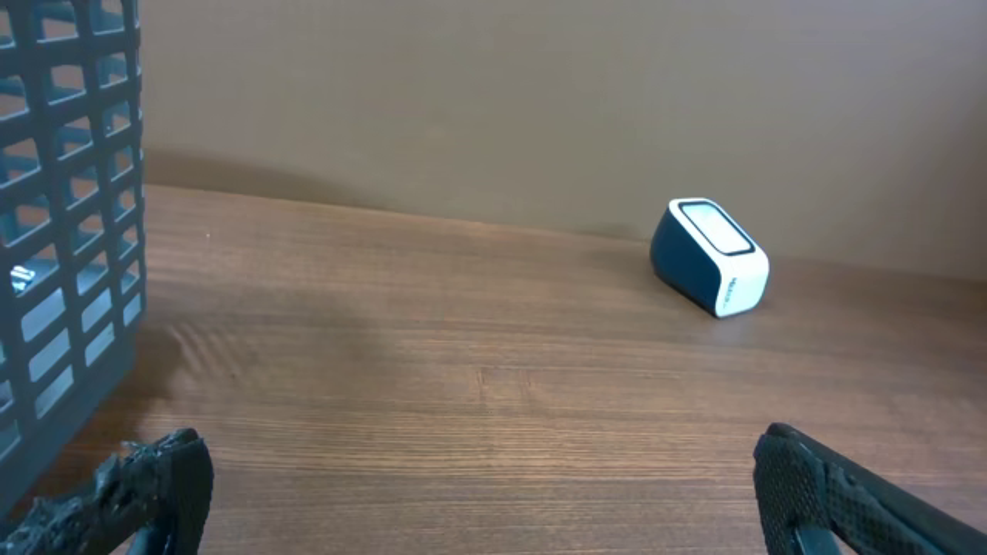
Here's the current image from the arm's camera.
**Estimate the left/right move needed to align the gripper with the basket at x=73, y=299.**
left by 193 mm

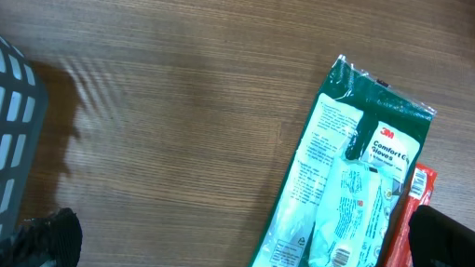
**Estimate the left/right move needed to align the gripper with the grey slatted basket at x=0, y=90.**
left by 171 mm

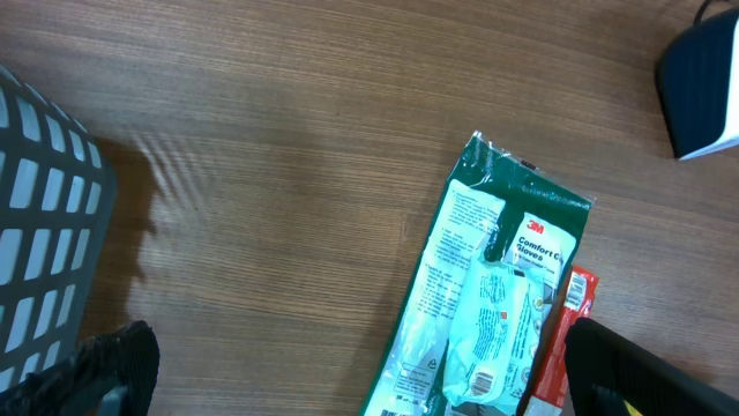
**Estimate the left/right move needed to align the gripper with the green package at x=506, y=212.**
right by 118 mm

